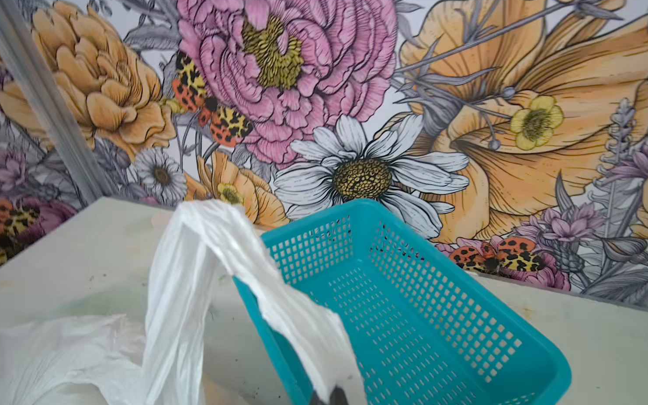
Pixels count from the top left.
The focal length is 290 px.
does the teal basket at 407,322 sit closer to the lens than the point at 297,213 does yes
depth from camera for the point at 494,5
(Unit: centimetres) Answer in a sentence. The depth is 35.7cm.
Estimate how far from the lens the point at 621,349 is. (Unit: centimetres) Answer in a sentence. It's about 39.9cm away.
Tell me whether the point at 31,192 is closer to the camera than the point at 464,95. no
